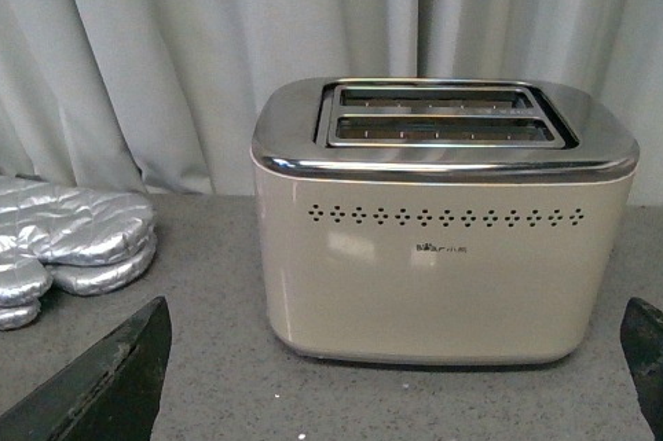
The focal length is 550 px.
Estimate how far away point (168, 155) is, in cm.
60.2
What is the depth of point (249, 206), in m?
0.610
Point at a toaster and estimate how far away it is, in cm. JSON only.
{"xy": [439, 216], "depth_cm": 33.5}
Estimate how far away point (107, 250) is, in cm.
48.3
